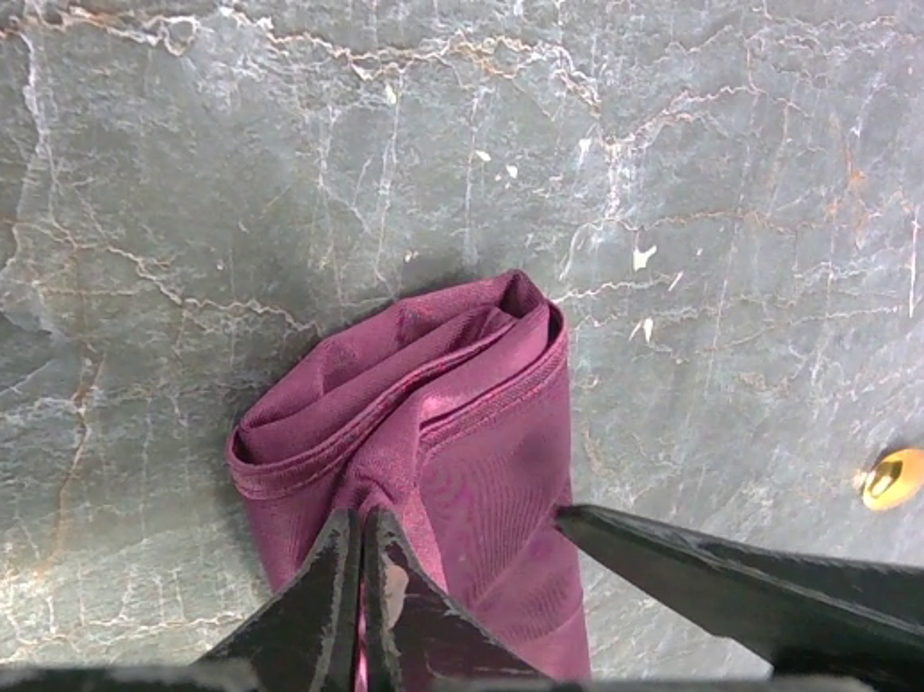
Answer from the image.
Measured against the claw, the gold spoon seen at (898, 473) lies right.
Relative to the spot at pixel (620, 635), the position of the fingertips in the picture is higher.
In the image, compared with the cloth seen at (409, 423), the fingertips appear lower.
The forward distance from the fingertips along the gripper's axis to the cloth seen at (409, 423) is 2.2 centimetres.
